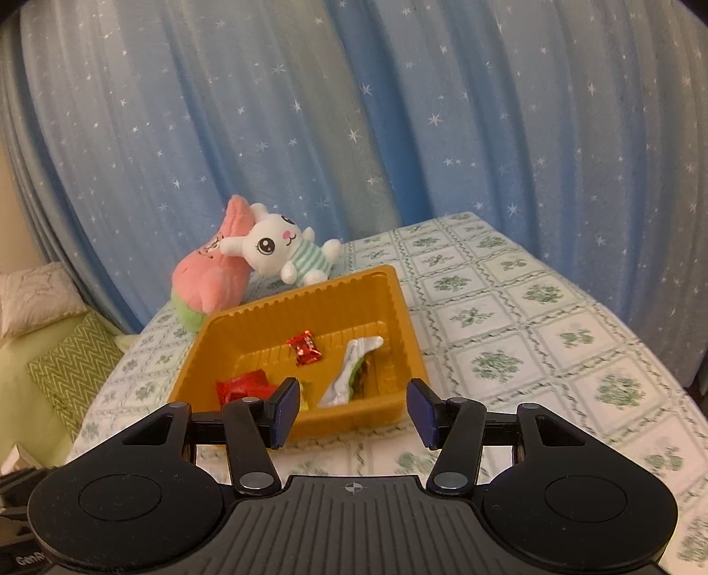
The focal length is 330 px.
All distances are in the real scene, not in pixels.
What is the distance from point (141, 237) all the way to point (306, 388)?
0.965 metres

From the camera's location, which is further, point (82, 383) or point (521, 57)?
point (82, 383)

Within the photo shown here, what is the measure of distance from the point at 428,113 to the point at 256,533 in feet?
2.508

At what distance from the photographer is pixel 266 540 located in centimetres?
4.1

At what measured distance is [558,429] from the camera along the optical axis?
0.070 metres

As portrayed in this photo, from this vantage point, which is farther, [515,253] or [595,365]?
[515,253]

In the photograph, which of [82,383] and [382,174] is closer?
[382,174]

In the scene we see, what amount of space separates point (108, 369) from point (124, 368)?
0.691m

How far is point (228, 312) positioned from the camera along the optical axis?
438mm

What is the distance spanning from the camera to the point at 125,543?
33mm

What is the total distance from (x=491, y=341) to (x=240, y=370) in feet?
1.065

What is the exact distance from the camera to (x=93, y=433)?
1.280 feet

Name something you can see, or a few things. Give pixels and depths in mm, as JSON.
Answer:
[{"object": "crumpled red wrapper", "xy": [241, 387], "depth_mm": 358}, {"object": "white snack packet", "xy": [352, 372], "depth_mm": 334}, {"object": "small red candy", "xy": [303, 348], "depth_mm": 408}, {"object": "orange plastic tray", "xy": [401, 310], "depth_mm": 334}, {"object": "green zigzag cushion", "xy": [73, 358], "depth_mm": 906}, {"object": "white plush bunny", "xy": [283, 252], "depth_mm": 526}]

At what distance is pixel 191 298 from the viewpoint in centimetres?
49.7

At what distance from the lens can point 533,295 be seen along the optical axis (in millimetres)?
381

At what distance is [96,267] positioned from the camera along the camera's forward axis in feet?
3.607

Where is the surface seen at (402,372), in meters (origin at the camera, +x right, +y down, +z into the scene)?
(0.047, 0.064, 0.311)

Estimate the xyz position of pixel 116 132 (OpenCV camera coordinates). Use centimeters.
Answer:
(-75.1, -55.4, 74.2)
